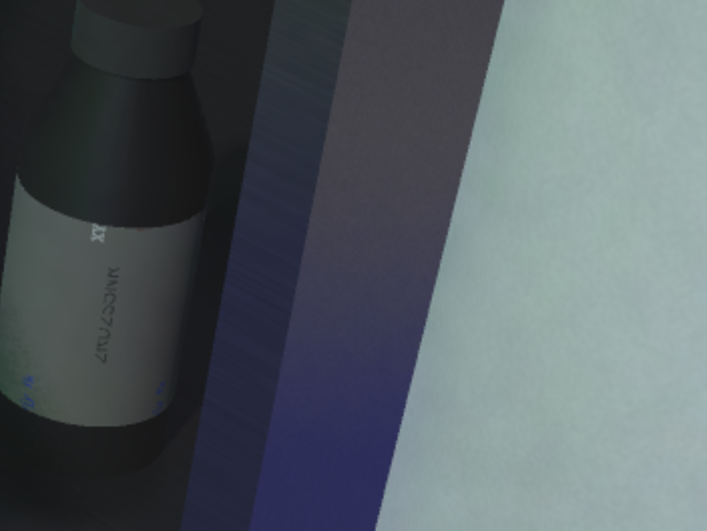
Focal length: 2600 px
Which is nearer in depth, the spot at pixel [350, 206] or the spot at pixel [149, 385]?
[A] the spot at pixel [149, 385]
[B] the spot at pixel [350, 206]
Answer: B
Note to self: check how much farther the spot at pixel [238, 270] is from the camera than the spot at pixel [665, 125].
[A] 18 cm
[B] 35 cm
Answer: A
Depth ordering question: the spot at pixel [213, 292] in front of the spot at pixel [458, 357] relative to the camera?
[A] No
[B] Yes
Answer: A
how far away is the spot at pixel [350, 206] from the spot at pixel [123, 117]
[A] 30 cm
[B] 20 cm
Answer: B
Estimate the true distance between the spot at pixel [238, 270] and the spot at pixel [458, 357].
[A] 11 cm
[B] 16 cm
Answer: B
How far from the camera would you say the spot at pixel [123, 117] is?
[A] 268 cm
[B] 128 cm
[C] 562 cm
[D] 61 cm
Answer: D
